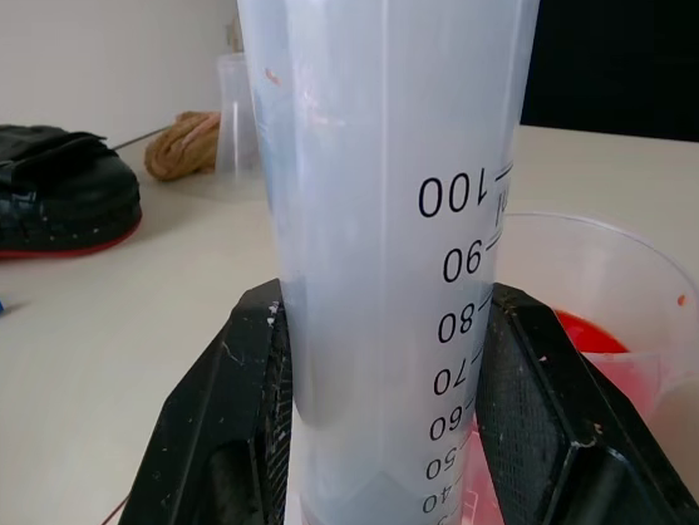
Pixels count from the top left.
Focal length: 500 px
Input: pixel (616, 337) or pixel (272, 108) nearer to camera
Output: Pixel (272, 108), by the look of it.
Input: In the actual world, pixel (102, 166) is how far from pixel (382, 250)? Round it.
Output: Around 43cm.
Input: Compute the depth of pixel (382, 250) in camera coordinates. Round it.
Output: It's about 7cm away.
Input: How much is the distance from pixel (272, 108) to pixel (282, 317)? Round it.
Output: Around 3cm.
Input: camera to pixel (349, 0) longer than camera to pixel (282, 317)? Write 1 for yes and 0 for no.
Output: 0
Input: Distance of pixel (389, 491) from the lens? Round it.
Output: Estimated at 9cm.
